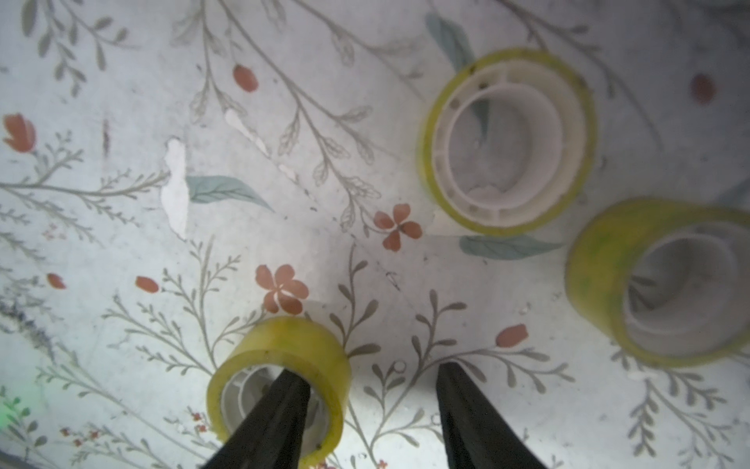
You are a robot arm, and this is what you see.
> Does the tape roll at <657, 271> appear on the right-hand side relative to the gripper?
Yes.
